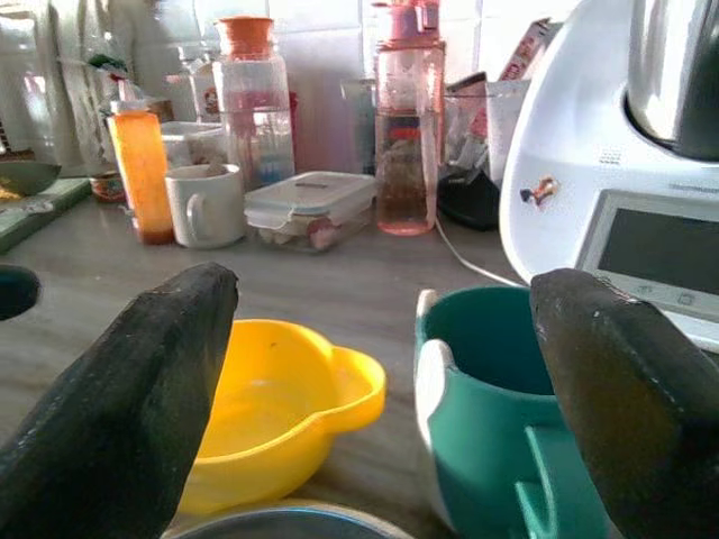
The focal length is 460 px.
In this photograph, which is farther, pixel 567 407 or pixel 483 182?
pixel 483 182

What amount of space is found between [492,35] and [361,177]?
0.783ft

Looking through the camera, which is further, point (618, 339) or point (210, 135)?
point (210, 135)

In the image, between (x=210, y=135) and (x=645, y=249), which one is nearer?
(x=645, y=249)

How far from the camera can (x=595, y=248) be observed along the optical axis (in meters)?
0.333

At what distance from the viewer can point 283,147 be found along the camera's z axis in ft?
1.941

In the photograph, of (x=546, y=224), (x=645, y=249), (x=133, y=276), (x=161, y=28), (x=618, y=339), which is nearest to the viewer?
(x=618, y=339)

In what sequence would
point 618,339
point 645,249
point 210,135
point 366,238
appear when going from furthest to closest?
point 210,135, point 366,238, point 645,249, point 618,339

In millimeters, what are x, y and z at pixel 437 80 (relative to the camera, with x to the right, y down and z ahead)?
(83, -195, 490)

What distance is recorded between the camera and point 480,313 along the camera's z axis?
210 millimetres

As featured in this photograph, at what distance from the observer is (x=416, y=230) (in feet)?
1.762

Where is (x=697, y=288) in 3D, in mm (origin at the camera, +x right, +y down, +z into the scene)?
(216, 18, 290)

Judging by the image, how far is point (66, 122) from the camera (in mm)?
838

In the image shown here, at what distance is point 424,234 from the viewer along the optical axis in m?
0.539

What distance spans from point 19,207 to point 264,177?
14.62 inches

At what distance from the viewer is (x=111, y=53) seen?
0.779 metres

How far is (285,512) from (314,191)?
0.382 meters

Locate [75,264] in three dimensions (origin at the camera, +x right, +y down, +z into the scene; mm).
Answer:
(-318, 5, 502)

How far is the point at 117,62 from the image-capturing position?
2.582 feet

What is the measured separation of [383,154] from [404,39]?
0.397 feet

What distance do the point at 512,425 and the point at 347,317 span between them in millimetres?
230

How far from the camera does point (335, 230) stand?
0.499 metres

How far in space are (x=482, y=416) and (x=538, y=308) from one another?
68 mm
